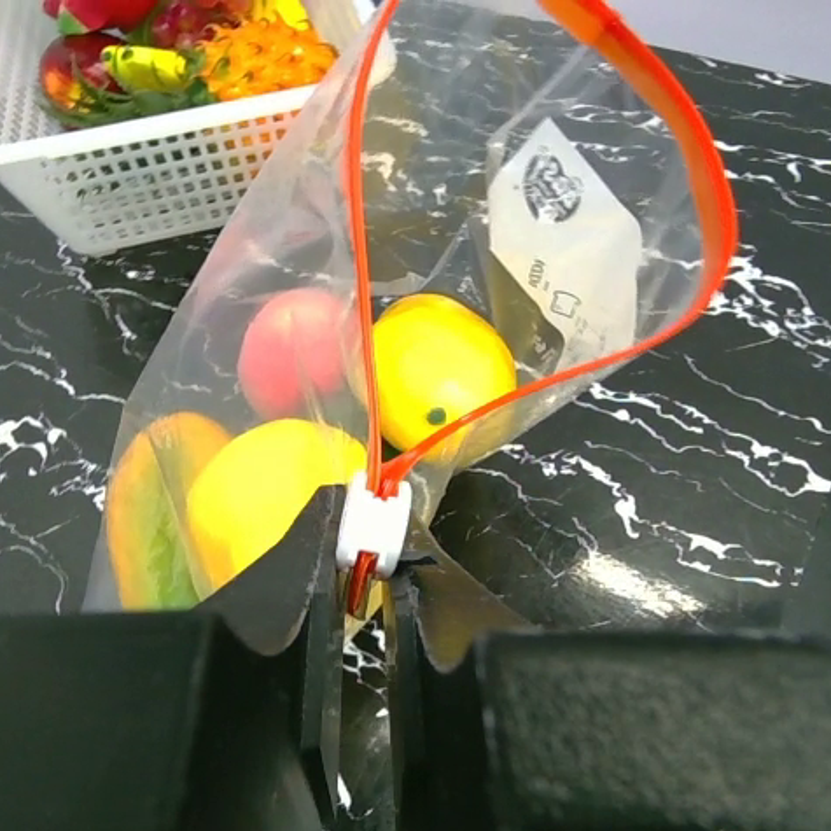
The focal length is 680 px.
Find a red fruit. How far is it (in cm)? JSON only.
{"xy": [72, 56], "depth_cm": 47.9}
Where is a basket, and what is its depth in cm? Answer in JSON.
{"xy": [151, 179], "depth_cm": 41.0}
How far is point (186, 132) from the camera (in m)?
0.386
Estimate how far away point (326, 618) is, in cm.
9.7
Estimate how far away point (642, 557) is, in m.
0.315
